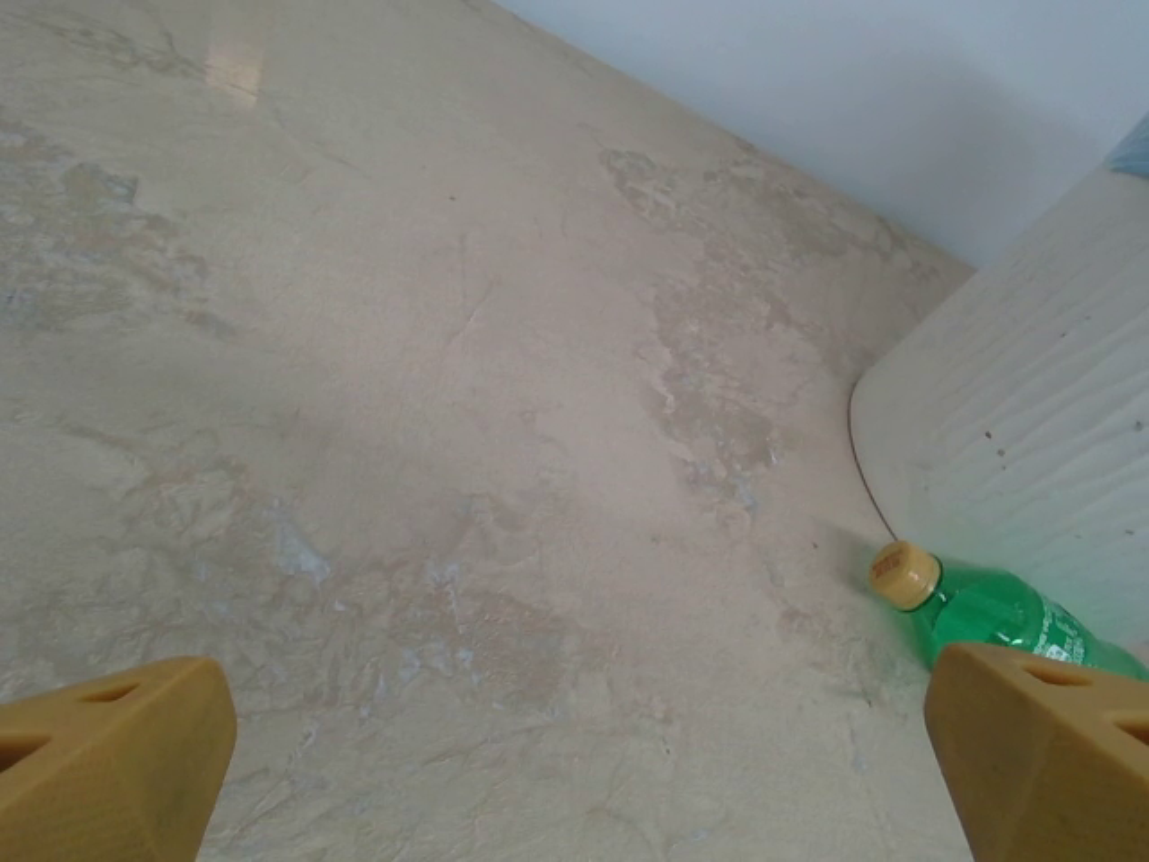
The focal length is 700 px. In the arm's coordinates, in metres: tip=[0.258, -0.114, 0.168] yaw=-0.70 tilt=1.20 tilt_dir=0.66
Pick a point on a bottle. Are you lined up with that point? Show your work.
Bottle: pixel (956, 602)
Going straight down, the gripper lands at: (312, 843)
Gap right in the image ≈ 0.269 m
Gap up in the image ≈ 0.117 m
Image right, in the arm's axes = (cos(yaw), sin(yaw)) = (cos(-0.70), sin(-0.70)) = (0.765, -0.644)
Image up, in the arm's axes = (-sin(yaw), cos(yaw)) = (0.644, 0.765)
Move = gap right * image right + gap up * image up = 0.269 * (0.765, -0.644) + 0.117 * (0.644, 0.765) = (0.281, -0.084) m
Goal = tip + move = (0.258, -0.114) + (0.281, -0.084) = (0.539, -0.198) m
Length of the move = sqrt(0.281^2 + (-0.084)^2) = 0.293 m
Lined up (within 0.02 m)? 0.293 >= 0.02, so no
